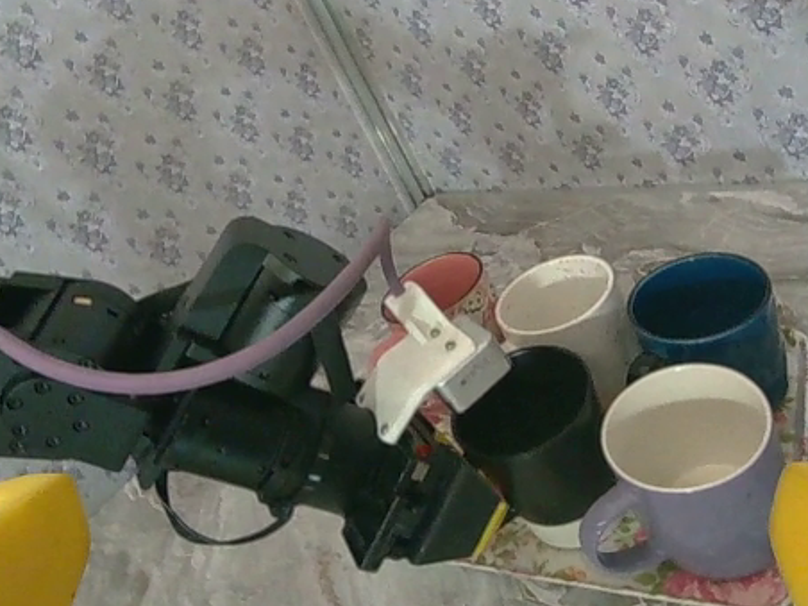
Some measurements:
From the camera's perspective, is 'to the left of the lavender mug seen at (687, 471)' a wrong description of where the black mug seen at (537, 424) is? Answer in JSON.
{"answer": "no"}

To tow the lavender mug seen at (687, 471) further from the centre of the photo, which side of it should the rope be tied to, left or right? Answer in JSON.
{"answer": "right"}

